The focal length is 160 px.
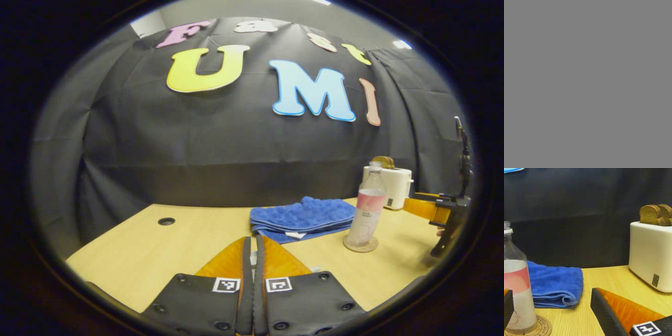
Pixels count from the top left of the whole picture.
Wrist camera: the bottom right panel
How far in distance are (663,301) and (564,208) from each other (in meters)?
0.390

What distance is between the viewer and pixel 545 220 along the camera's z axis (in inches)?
18.22

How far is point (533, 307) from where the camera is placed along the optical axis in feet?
0.720

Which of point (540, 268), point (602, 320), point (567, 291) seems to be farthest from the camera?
point (540, 268)

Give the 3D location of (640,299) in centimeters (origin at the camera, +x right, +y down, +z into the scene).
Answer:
(11.9, 12.0, 32.7)

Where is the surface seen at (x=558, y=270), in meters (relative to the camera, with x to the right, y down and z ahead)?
(-0.077, 0.058, 0.430)

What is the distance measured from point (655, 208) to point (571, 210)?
9.55 inches

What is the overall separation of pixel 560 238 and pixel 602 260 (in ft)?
0.526

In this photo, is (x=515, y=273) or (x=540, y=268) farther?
(x=540, y=268)

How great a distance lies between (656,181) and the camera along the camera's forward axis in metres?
0.461

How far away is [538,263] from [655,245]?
362 mm

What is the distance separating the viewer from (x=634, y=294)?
34.9cm

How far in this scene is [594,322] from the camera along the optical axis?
26.2cm

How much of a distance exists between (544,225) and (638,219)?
0.300 meters

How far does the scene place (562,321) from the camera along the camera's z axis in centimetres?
26.3

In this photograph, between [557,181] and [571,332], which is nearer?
[571,332]

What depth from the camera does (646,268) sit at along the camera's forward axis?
0.391 meters

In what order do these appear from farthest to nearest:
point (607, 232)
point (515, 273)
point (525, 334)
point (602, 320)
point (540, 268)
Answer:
1. point (607, 232)
2. point (540, 268)
3. point (525, 334)
4. point (515, 273)
5. point (602, 320)

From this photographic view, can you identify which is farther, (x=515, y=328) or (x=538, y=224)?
(x=538, y=224)

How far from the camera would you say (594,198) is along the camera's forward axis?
457 millimetres

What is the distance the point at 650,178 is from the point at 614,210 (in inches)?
7.19

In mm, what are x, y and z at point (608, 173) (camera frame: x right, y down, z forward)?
(75, -265, 436)

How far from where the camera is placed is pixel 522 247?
485mm
